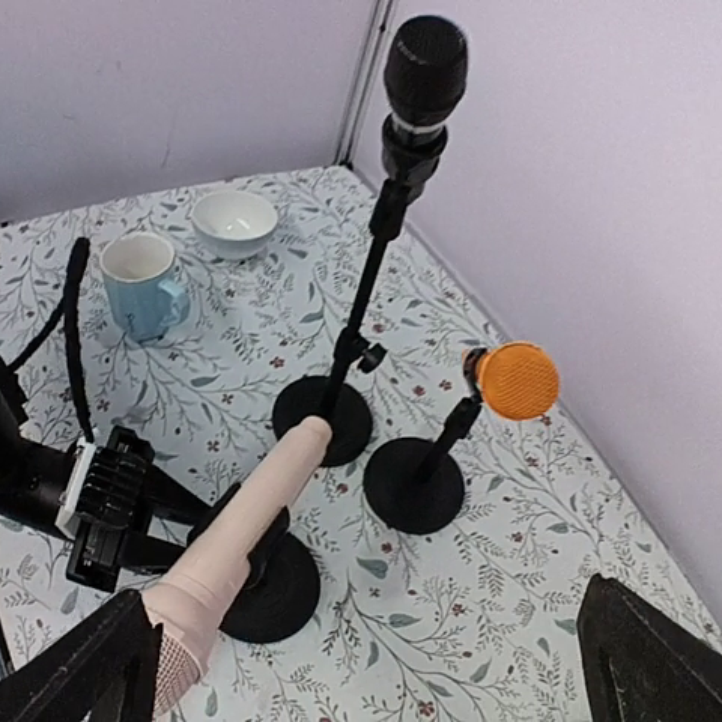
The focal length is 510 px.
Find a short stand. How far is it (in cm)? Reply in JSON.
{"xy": [414, 488], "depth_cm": 52.0}
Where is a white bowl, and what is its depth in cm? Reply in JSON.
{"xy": [233, 221], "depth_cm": 70.1}
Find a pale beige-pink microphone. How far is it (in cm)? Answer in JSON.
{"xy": [190, 600], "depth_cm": 20.2}
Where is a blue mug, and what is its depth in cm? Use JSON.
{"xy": [146, 301], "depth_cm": 51.1}
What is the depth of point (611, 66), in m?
0.486
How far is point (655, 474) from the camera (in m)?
0.576
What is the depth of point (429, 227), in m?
0.839
